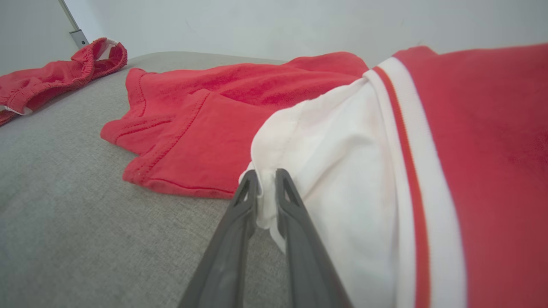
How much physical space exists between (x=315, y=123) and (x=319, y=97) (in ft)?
0.059

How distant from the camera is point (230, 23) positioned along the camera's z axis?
52.8 cm

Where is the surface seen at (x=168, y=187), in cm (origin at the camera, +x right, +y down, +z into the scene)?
(-6.5, 1.0, 12.5)

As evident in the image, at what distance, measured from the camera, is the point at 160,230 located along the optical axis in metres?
0.115

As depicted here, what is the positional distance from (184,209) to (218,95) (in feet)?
0.314

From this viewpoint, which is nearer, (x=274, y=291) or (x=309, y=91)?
(x=274, y=291)

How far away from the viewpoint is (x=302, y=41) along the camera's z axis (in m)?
0.470

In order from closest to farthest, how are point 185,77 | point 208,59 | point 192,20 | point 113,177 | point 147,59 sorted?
point 113,177 → point 185,77 → point 208,59 → point 147,59 → point 192,20

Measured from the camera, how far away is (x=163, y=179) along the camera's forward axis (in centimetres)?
12.5

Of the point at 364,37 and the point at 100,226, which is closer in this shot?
the point at 100,226

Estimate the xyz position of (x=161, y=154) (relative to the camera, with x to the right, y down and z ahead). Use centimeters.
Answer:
(-7.5, -1.1, 13.6)

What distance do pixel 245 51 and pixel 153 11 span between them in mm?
350

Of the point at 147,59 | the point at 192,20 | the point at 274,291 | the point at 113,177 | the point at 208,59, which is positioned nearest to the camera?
the point at 274,291

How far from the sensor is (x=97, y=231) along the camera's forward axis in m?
0.121

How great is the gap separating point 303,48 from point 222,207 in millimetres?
479

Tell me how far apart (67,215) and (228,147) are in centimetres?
11.9

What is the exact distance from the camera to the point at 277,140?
0.376 ft

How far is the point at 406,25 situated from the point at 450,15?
0.065 metres

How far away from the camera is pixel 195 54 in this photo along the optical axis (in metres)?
0.373

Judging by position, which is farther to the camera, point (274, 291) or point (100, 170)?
point (100, 170)

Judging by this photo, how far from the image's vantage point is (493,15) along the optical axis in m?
0.297

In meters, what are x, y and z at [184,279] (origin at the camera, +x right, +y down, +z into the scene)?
(-0.044, 0.052, 0.097)

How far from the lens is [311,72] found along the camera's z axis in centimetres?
17.9
